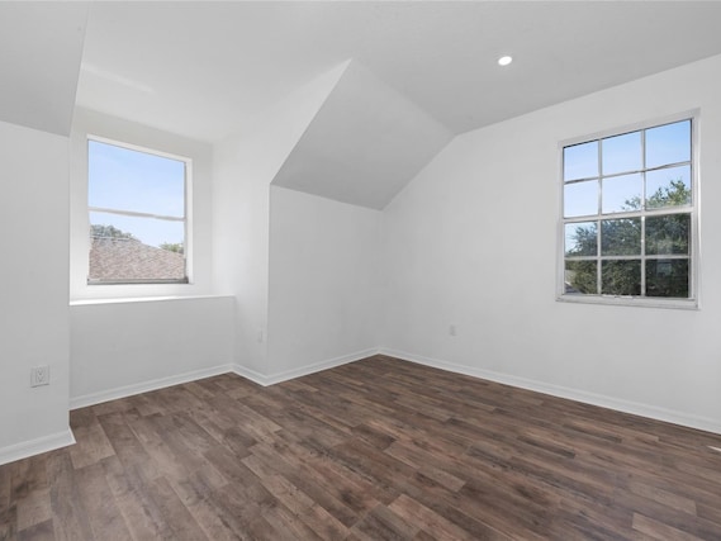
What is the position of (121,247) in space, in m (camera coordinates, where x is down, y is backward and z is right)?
(-0.24, -3.52, -2.50)

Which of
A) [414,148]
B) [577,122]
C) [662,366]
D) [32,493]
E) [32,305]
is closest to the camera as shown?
[32,493]

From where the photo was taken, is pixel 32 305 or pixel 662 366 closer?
pixel 32 305

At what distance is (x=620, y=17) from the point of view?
6.55 feet

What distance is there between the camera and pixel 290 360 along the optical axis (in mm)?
3482

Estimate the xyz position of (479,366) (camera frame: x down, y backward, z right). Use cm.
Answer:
(103, -348, 128)

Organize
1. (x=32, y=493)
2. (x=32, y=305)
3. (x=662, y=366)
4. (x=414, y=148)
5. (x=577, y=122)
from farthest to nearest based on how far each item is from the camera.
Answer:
1. (x=414, y=148)
2. (x=577, y=122)
3. (x=662, y=366)
4. (x=32, y=305)
5. (x=32, y=493)

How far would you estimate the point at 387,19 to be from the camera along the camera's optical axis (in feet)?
6.88

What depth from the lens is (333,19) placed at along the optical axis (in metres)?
2.10

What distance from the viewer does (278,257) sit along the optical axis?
3392 mm

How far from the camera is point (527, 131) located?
3.18m

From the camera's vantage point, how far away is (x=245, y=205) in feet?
11.9

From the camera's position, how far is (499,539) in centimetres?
137

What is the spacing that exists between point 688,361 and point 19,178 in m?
4.64

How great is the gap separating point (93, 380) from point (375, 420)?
240cm

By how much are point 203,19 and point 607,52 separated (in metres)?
2.78

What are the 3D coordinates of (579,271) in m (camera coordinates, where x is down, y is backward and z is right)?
(0.01, -2.94, 2.01)

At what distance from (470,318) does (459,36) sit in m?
2.58

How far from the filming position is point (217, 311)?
3629 mm

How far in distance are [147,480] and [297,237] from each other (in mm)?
2361

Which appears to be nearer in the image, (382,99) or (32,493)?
(32,493)

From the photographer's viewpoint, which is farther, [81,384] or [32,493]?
[81,384]

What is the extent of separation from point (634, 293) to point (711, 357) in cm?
63
